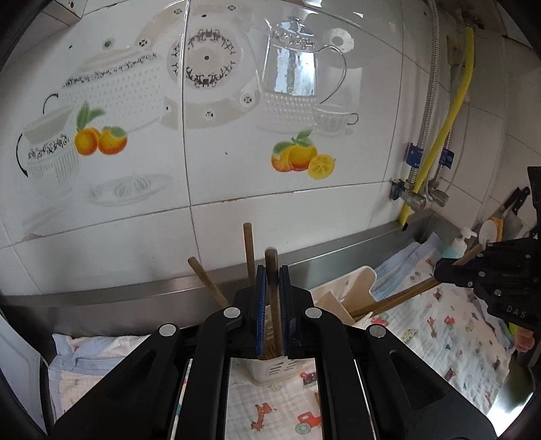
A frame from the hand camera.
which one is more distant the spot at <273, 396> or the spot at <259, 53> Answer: The spot at <273, 396>
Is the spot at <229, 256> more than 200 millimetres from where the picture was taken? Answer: Yes
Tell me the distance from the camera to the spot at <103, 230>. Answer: 191 millimetres
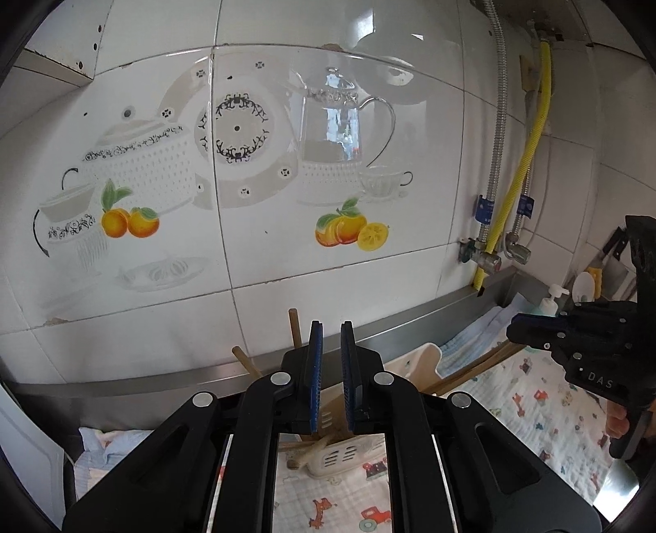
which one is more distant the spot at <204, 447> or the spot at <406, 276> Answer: The spot at <406, 276>
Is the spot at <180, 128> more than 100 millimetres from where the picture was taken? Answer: Yes
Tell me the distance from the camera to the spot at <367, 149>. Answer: 255 millimetres
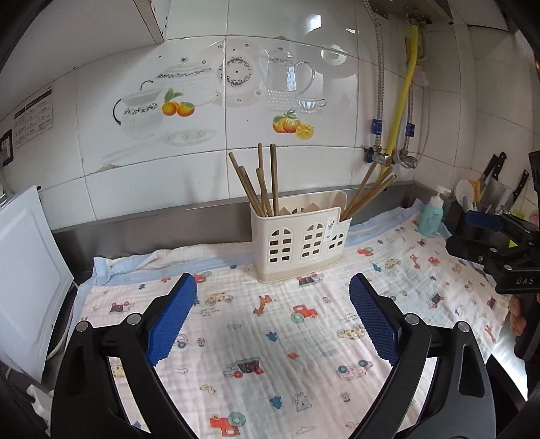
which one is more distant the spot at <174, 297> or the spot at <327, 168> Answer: The spot at <327, 168>
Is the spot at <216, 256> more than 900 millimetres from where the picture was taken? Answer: No
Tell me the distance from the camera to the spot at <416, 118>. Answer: 528 millimetres
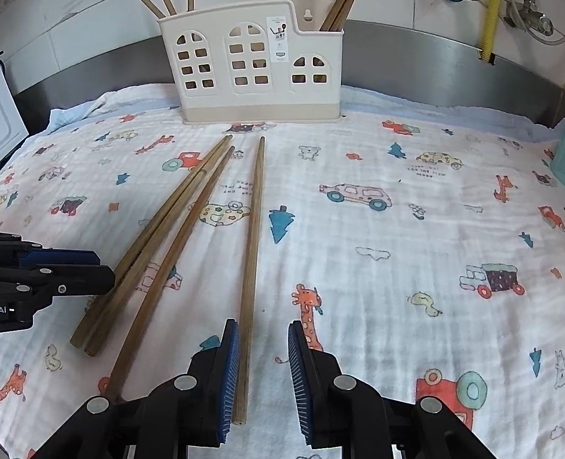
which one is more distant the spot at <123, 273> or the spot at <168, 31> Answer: The spot at <168, 31>
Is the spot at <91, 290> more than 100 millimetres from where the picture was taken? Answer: Yes
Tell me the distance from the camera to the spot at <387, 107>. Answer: 345 millimetres
